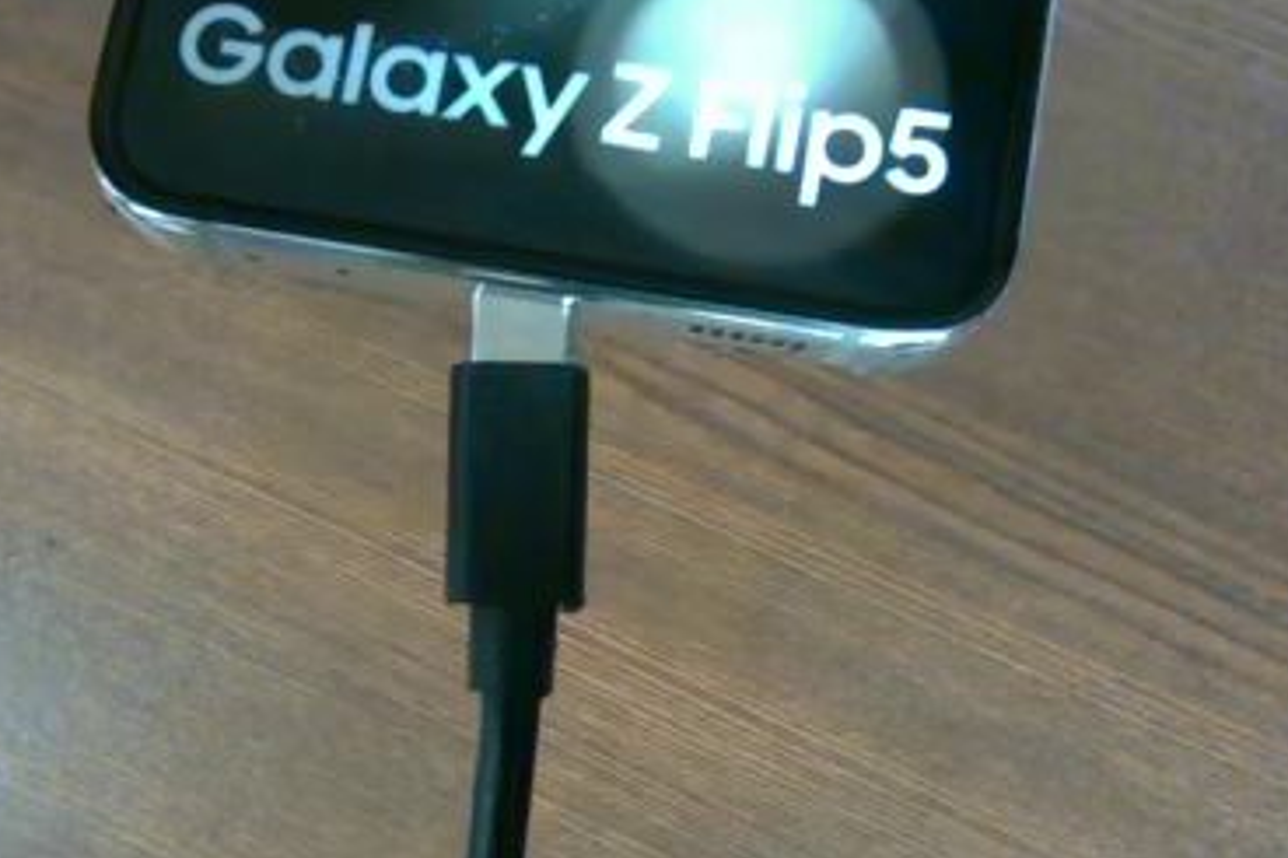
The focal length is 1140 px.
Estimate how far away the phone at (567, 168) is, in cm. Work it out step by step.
True size ≈ 7.0 cm
Edge pixels: (99, 168), (1030, 168)
Size in pixels = 1030 − 99 = 931 px
Distance from the camera = focal length × true size ÷ size in pixels = 1140 × 7.0 ÷ 931 = 8.6 cm
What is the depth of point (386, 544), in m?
0.328
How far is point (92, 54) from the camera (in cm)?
36.8
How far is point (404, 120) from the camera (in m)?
0.086
